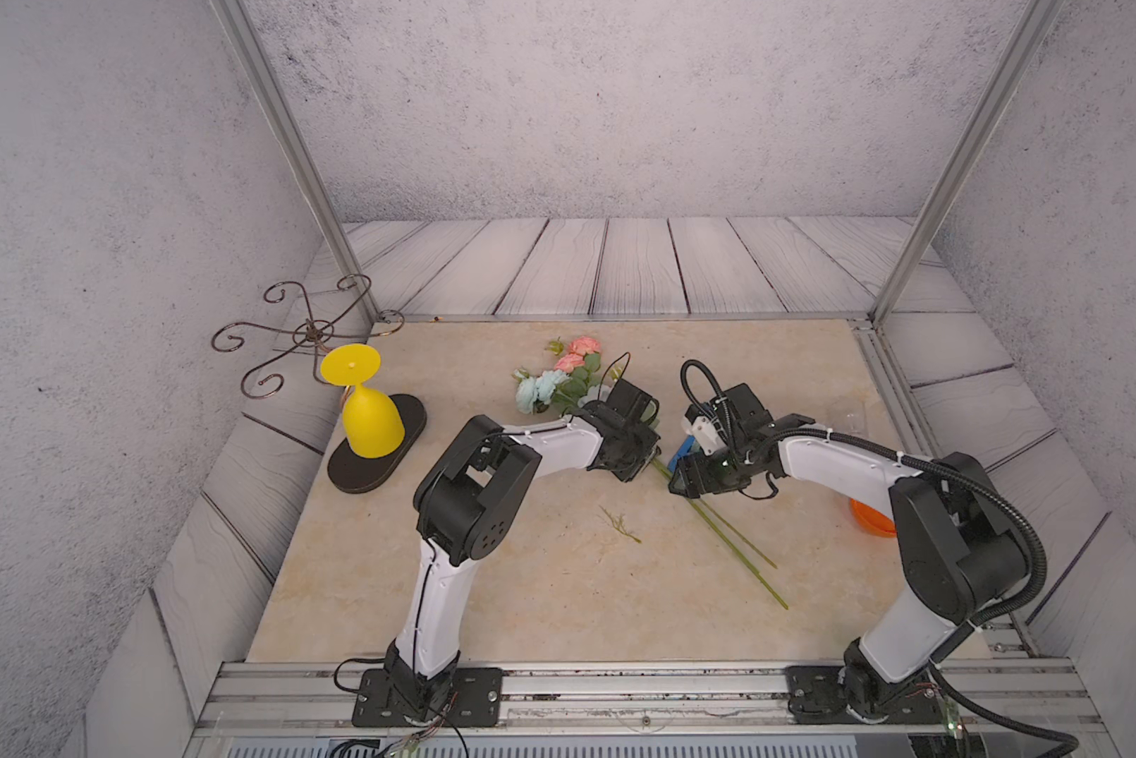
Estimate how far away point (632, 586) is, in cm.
85.4
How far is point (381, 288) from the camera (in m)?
1.207
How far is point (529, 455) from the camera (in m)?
0.561
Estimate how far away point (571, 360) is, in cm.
108.8
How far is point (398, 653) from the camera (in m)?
0.643
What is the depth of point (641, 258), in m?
1.159
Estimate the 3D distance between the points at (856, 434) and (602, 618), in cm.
56.7
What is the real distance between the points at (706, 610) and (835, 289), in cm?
78.0
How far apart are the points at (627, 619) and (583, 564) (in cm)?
10.8
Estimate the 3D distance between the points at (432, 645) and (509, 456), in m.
0.257
